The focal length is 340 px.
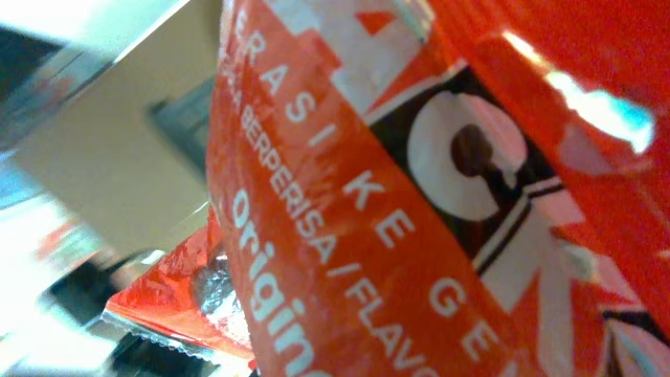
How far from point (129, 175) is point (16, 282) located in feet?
3.48

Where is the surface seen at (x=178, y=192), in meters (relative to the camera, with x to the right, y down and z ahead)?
(-0.407, 0.013, 0.899)

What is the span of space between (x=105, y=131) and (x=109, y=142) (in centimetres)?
3.0

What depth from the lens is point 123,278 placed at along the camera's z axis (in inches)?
10.93

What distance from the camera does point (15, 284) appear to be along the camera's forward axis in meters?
1.43

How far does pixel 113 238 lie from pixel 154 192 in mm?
198

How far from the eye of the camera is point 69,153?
0.88m

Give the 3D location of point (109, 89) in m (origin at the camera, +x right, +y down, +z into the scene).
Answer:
(-0.548, -0.241, 0.829)

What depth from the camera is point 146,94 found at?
0.83m

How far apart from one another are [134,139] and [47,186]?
0.30 meters

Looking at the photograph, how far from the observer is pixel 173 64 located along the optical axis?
0.81 metres

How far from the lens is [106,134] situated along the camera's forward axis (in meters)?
0.86

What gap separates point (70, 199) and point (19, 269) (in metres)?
0.85

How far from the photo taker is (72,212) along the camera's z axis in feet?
3.07

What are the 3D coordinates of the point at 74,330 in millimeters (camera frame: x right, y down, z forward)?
(-185, 103, 242)

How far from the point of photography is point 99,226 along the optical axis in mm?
942

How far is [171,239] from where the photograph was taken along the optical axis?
0.94 meters
